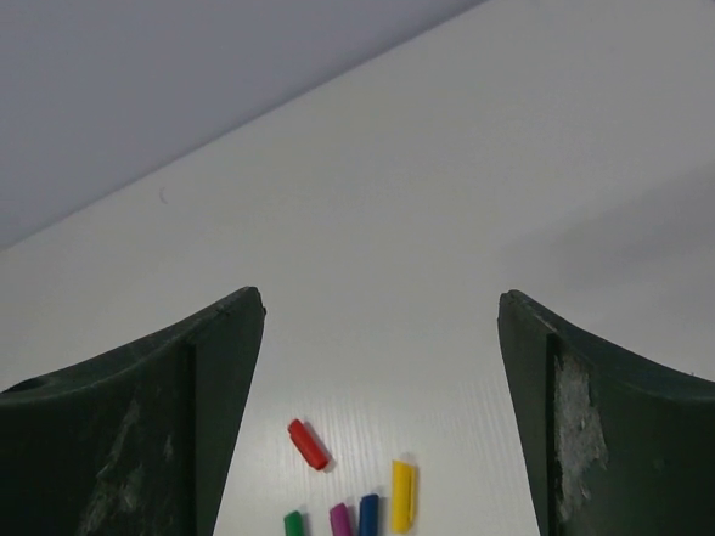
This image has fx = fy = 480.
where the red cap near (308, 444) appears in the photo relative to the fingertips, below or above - Below.
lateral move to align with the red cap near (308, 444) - Left 0.063m.
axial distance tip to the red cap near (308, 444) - 0.025m.
